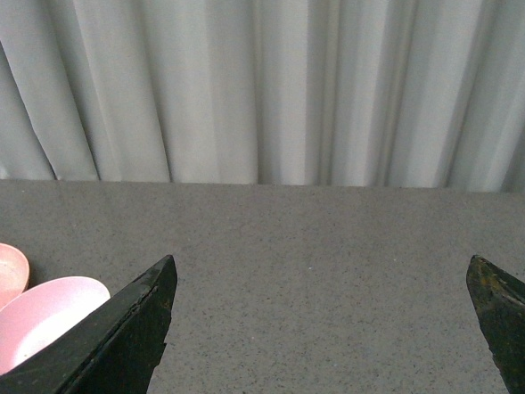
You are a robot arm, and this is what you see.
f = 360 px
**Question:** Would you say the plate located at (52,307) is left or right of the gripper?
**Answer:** Hmm, left.

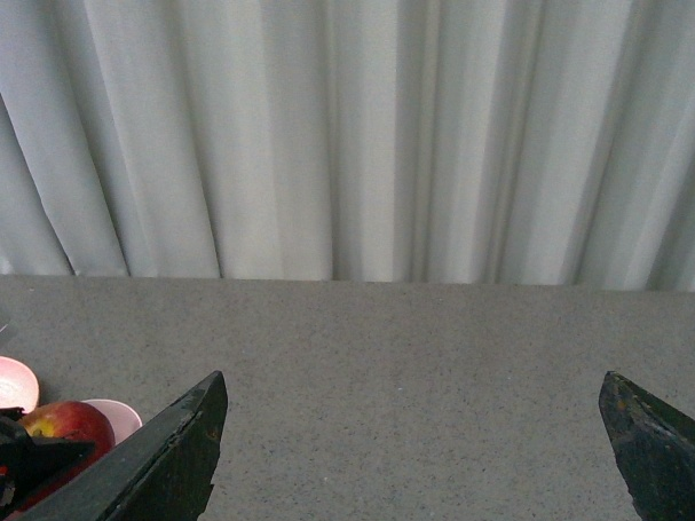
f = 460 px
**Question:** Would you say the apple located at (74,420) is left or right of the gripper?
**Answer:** Hmm, left.

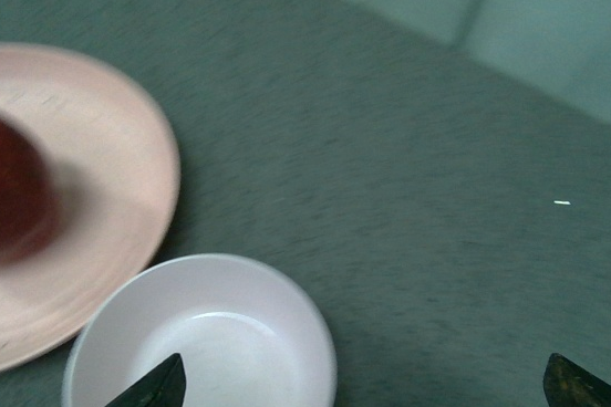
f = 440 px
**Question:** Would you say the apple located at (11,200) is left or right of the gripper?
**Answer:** Hmm, left.

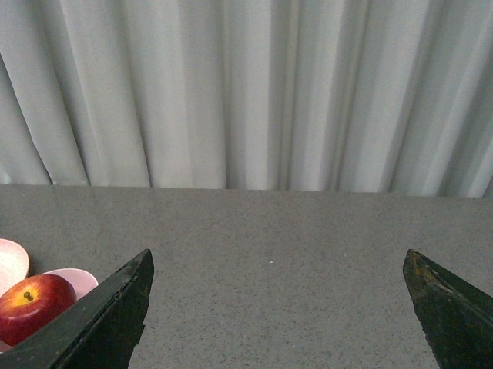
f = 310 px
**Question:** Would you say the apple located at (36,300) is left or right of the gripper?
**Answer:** Hmm, left.

